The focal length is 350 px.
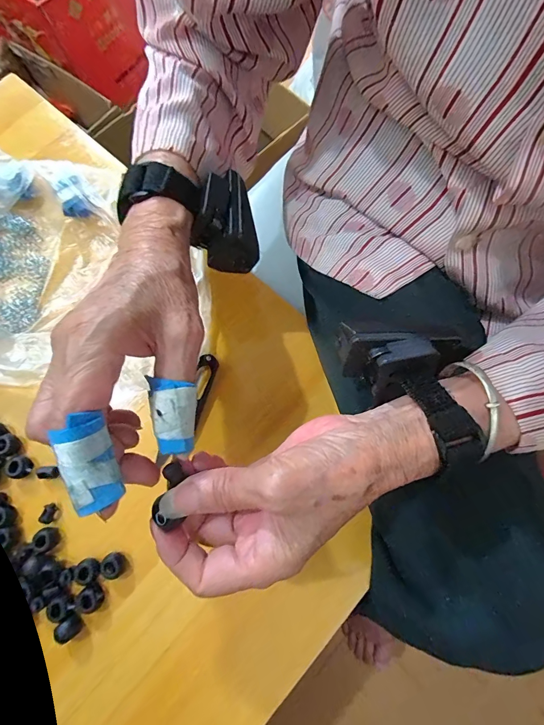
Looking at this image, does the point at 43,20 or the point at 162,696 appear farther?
the point at 43,20

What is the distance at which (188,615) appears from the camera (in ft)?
0.867

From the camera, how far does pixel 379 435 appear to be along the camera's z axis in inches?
7.01

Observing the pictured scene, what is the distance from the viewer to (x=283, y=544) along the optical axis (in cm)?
16.7

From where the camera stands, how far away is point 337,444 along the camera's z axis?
174 millimetres

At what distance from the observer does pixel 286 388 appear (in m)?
0.305

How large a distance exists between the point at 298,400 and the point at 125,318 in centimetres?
17.4

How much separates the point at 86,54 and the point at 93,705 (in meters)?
1.027

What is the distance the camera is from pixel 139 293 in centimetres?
16.9

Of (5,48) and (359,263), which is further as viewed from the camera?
(5,48)

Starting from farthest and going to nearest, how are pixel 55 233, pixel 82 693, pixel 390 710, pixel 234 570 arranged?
pixel 390 710, pixel 55 233, pixel 82 693, pixel 234 570

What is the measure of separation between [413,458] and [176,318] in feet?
0.448

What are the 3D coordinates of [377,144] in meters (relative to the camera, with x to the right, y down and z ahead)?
(0.078, -0.161, 0.261)

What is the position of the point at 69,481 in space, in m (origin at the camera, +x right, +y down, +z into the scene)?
(-0.080, 0.047, 0.141)

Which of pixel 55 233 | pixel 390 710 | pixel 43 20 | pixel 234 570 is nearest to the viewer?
pixel 234 570

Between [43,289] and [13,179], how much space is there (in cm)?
10.2

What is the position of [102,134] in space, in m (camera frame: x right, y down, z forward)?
(-0.326, -0.439, 0.682)

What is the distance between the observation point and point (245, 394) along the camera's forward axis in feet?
0.998

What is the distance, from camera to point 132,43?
0.773 metres

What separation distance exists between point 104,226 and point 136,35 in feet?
2.431

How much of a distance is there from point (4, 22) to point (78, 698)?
1.073 metres

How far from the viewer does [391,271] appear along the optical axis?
27.0 cm

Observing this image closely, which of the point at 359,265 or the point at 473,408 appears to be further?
the point at 359,265
